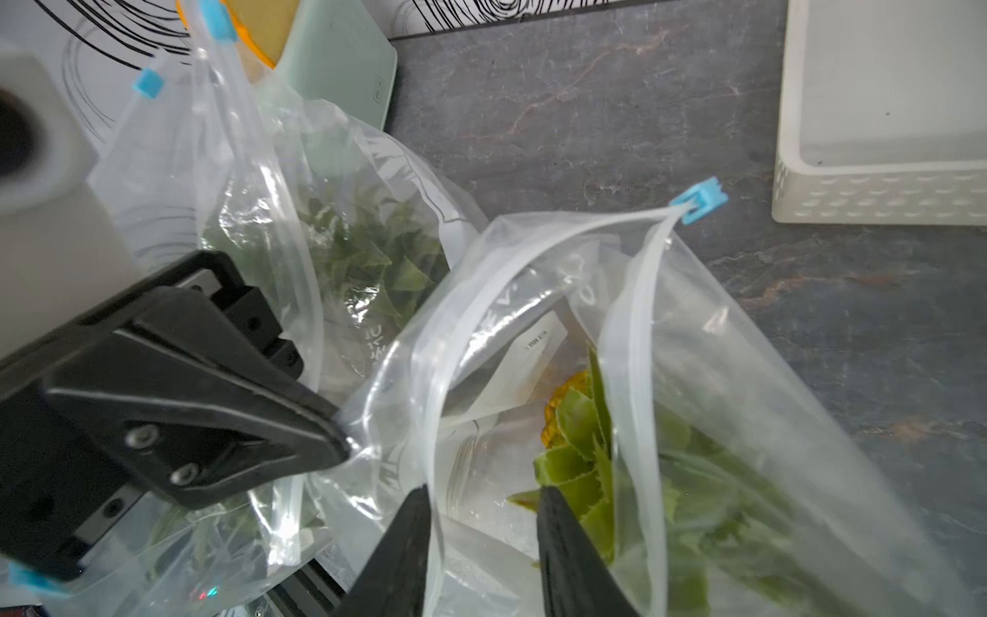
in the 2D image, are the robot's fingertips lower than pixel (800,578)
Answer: no
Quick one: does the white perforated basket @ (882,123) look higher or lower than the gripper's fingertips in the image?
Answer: higher
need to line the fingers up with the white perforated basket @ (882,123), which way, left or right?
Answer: right
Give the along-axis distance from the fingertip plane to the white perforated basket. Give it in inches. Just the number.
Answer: 10
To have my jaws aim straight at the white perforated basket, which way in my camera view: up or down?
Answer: up
